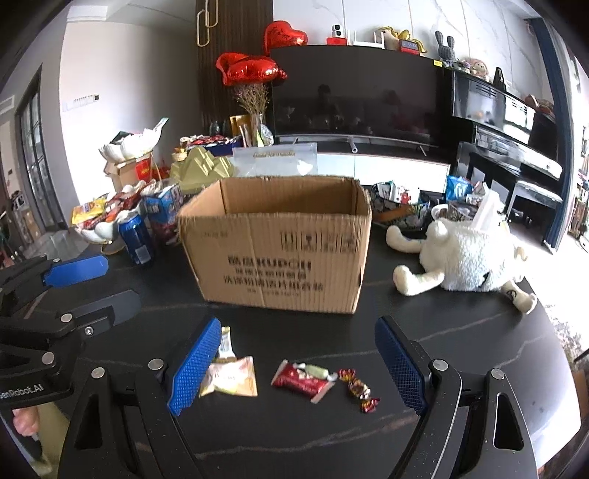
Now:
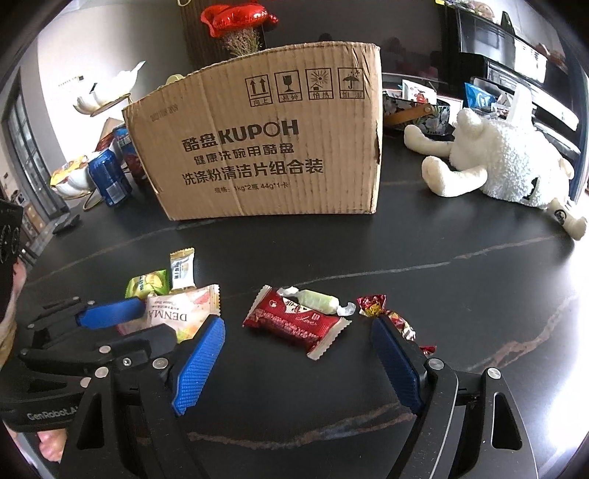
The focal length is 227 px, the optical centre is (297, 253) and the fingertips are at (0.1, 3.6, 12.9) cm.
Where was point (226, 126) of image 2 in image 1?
[262, 256]
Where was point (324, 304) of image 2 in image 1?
[320, 373]
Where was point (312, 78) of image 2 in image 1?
[324, 239]
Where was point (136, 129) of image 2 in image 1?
[189, 236]
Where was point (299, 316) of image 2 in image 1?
[306, 380]
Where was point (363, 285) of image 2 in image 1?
[342, 362]
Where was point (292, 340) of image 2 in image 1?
[302, 392]
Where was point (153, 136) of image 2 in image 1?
[204, 246]
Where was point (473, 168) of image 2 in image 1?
[434, 271]
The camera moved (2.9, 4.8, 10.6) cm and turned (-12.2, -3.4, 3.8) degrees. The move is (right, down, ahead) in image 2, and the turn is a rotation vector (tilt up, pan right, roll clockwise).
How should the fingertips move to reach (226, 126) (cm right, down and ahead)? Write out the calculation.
Same point in image 1: (262, 256)
Lens distortion: too large to triangulate
Depth ~ 14.7 cm
Right of the camera ~ -5.4 cm
Down from the camera ~ -9.7 cm
From the fingertips = (right, down, depth) - fingertips = (-5.4, -9.7, 14.7) - (0.1, 3.6, 12.9) = (-5.5, -13.3, 1.8) cm
Between the fingers? no
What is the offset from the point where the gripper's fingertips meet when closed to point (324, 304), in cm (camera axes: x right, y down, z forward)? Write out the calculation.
Same point in image 1: (320, 373)
Lens distortion: too large to triangulate
Depth ~ 13.8 cm
Right of the camera = (x - centre x) * depth / focal length = (324 - 297) * 13.8 / 227 = 1.6 cm
Down from the camera = (y - centre y) * depth / focal length = (304 - 253) * 13.8 / 227 = 3.1 cm
From the fingertips = (right, down, depth) - fingertips = (1.6, 3.1, 13.8) - (0.1, 3.6, 12.9) = (1.5, -0.5, 0.9) cm
Between the fingers? maybe
